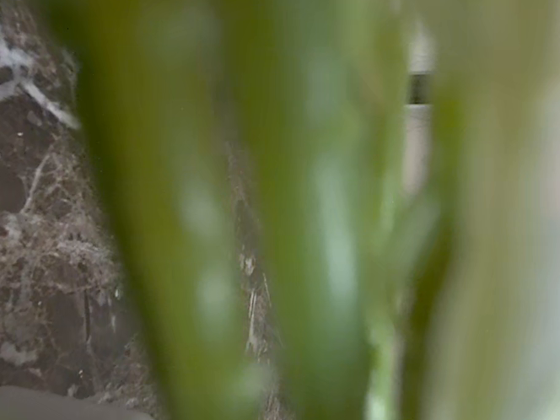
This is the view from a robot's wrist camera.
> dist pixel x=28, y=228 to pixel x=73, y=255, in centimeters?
2.4 centimeters
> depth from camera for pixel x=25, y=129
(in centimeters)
18.0 centimeters
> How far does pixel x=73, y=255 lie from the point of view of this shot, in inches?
8.1 inches
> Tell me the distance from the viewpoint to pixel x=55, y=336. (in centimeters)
19.8 centimeters
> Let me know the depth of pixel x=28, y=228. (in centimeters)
18.4 centimeters
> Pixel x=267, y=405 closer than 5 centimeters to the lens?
no
